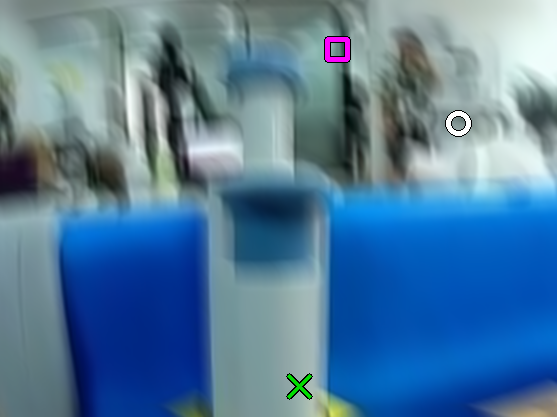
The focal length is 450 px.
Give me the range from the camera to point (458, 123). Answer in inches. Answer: 176.6 inches.
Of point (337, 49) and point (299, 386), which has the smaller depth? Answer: Point (299, 386).
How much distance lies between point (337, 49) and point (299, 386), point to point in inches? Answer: 235.5 inches.
